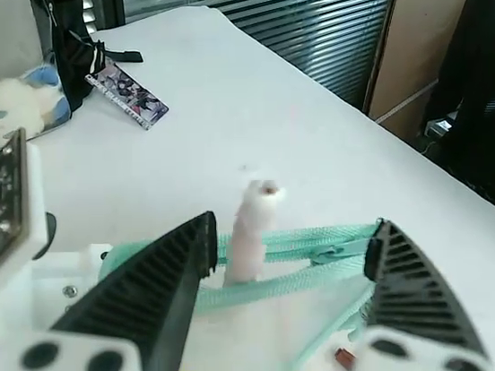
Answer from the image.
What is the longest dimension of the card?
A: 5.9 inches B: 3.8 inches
B
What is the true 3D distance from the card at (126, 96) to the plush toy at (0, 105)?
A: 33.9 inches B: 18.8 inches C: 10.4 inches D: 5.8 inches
D
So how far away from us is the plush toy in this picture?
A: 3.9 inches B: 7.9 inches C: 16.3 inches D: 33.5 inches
C
